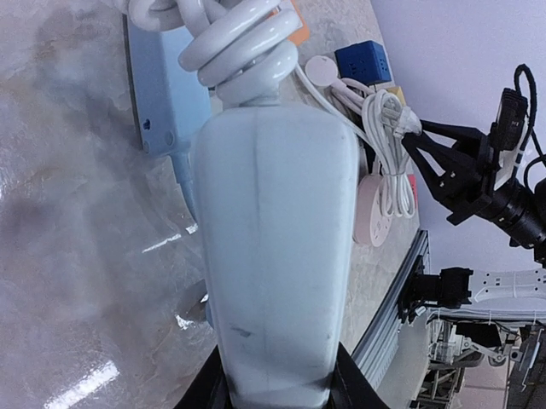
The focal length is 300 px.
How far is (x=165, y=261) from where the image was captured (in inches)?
7.54

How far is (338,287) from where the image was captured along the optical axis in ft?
0.20

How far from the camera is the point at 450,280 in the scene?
22.09 inches

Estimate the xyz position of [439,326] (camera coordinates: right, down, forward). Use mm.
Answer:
(703, 515, 1074)

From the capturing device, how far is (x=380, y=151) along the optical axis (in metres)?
0.32

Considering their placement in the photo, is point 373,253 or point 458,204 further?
point 373,253

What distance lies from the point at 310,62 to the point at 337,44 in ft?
0.35

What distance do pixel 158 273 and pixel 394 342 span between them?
0.55 m

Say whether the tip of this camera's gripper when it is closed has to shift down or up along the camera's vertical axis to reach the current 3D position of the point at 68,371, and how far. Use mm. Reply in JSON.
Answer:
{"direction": "down", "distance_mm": 48}

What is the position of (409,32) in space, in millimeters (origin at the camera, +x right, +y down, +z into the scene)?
(340, -433, 620)

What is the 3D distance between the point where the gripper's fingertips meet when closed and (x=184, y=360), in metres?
0.14

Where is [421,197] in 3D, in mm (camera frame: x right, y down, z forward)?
(404, -22, 758)

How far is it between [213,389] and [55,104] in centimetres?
16.6

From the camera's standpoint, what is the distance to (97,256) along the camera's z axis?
155mm

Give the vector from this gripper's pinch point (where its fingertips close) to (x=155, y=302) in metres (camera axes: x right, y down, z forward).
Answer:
(-0.080, 0.014, 0.089)

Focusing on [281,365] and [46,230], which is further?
[46,230]

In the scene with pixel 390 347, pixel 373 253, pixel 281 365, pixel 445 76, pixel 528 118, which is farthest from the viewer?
pixel 445 76

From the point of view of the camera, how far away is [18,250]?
11.8 cm

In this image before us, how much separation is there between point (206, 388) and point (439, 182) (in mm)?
285

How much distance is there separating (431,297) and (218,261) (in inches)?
26.00

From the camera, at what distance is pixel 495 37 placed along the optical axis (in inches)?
19.37

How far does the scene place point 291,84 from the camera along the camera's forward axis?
0.31 metres

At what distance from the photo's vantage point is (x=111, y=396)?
0.488 ft

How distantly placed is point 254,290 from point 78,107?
0.520ft

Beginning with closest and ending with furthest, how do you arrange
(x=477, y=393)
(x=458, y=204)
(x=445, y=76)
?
1. (x=458, y=204)
2. (x=445, y=76)
3. (x=477, y=393)

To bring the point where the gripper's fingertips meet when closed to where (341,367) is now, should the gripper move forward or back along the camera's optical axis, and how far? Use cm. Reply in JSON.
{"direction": "back", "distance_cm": 2.1}
